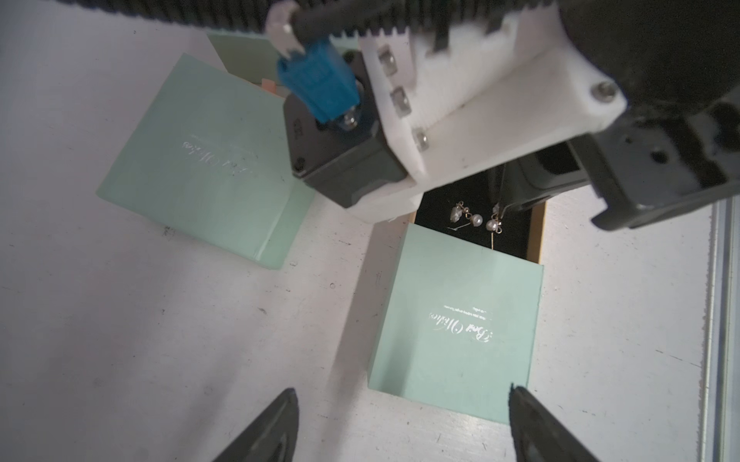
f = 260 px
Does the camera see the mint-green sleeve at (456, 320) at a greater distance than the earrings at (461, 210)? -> No.
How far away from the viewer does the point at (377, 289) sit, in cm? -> 18.0
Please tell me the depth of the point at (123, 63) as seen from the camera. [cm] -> 18.5
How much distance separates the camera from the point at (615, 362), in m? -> 0.196
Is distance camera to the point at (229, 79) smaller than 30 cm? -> Yes.
